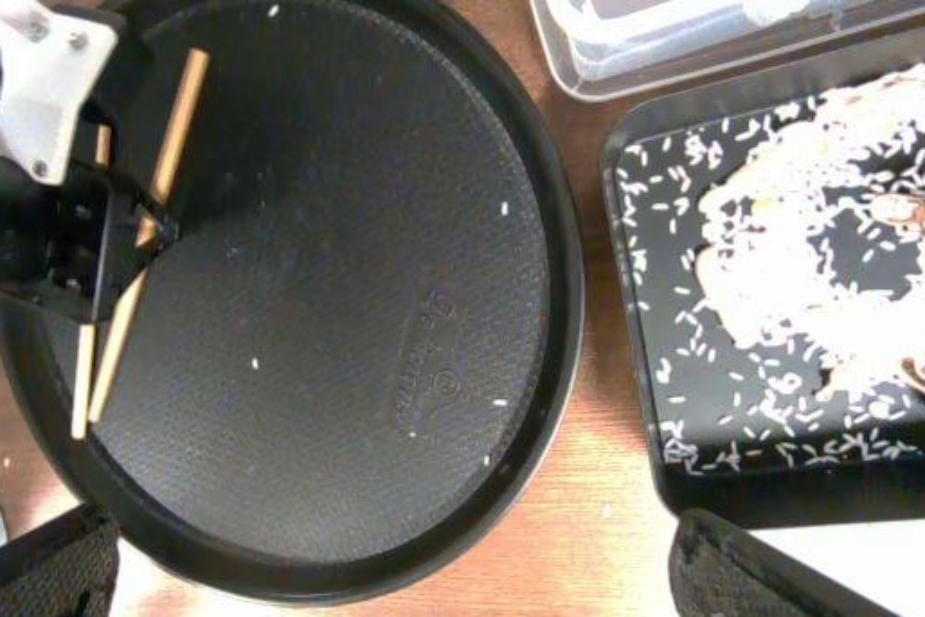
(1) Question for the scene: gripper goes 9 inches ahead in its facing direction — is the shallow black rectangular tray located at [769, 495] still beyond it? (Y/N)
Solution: N
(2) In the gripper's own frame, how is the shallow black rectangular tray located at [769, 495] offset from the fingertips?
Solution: It's 17.1 centimeters right, 11.0 centimeters down and 13.7 centimeters forward in the gripper's frame.
